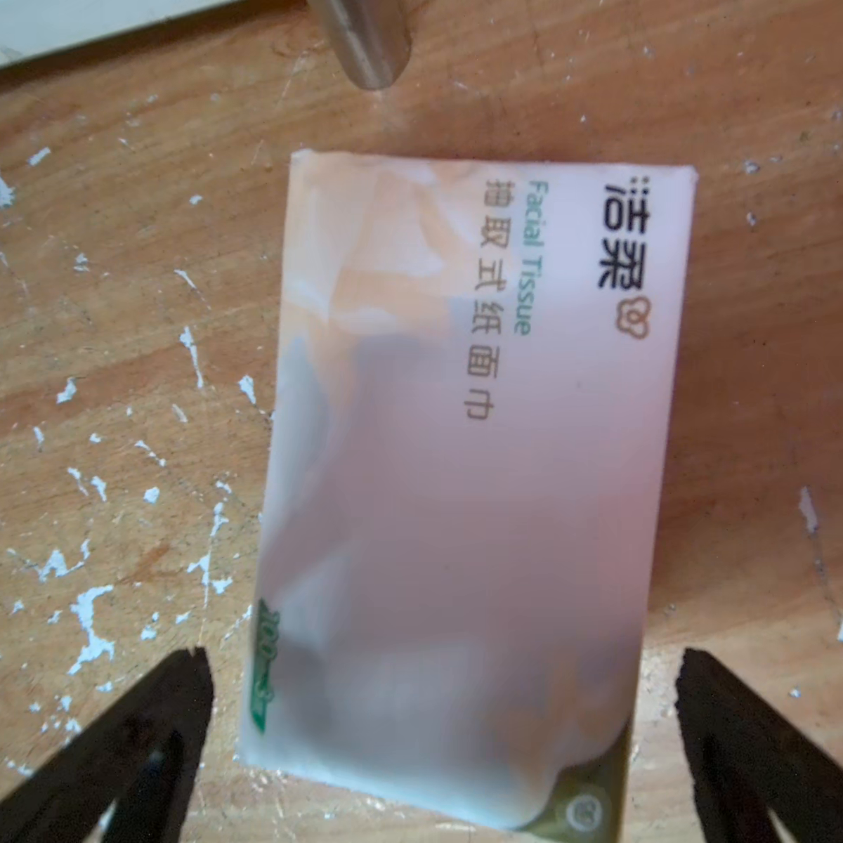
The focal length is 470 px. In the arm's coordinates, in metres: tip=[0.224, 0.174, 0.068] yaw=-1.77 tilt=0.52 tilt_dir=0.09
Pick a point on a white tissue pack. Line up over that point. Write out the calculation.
White tissue pack: at (468, 438)
Spot straight below the gripper: (453, 676)
Offset right in the image ~ 0.003 m
Offset up in the image ~ 0.046 m
Image right, in the arm's axes = (cos(yaw), sin(yaw)) = (cos(-1.77), sin(-1.77)) = (-0.198, -0.980)
Image up, in the arm's axes = (-sin(yaw), cos(yaw)) = (0.980, -0.198)
Move = offset right * image right + offset up * image up = 0.003 * (-0.198, -0.980) + 0.046 * (0.980, -0.198) = (0.044, -0.012) m
Goal = tip + move = (0.224, 0.174) + (0.044, -0.012) = (0.268, 0.162) m
Length of the move = sqrt(0.044**2 + (-0.012)**2) = 0.046 m
Lined up before moving (within 0.02 m)? 0.046 >= 0.02, so no
